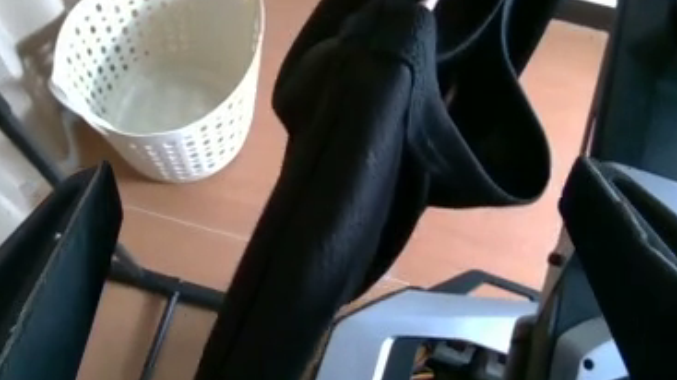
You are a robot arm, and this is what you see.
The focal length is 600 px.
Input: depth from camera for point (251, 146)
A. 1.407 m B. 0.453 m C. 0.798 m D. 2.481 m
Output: A
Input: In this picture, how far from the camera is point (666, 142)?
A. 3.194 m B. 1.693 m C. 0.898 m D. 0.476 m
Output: D
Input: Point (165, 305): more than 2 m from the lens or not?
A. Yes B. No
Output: B
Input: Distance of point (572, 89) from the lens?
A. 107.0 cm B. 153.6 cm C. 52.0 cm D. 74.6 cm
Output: B
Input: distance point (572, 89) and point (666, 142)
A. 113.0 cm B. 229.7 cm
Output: A
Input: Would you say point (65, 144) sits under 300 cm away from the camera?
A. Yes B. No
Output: A
